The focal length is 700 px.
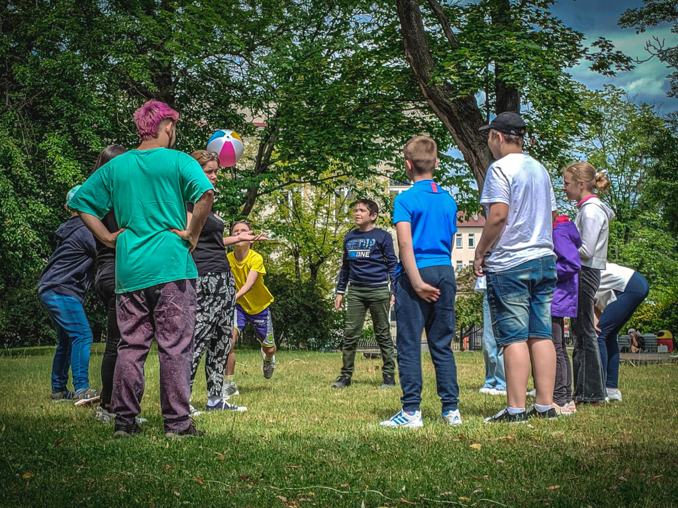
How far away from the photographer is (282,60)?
21.1m

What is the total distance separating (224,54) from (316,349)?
32.9 ft

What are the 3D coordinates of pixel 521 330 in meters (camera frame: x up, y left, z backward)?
(-0.58, -1.40, -5.35)

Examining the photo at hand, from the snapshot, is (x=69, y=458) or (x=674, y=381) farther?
(x=674, y=381)

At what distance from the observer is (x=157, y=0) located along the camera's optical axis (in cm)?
2231

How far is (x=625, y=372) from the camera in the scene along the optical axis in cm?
1141

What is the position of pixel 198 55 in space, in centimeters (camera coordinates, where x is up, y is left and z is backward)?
(595, 419, -2091)

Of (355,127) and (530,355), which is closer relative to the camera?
(530,355)

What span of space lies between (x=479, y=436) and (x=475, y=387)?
438 cm

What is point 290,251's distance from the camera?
1657 inches

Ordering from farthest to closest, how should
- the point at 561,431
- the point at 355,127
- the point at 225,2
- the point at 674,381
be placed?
1. the point at 225,2
2. the point at 355,127
3. the point at 674,381
4. the point at 561,431

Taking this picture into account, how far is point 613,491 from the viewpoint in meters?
3.42

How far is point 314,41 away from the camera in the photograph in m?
23.2

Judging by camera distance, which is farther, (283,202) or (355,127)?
(283,202)

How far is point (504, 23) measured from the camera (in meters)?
15.5

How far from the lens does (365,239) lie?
9.54m

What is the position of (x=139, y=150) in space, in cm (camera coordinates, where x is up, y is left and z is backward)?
(76, 147, -516)

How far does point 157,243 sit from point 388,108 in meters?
13.5

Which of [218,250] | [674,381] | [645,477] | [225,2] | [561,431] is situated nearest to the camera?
[645,477]

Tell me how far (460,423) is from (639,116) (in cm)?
4082

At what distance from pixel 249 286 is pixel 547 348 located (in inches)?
143

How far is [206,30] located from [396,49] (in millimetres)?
6329

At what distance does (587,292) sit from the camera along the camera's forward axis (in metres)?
6.71
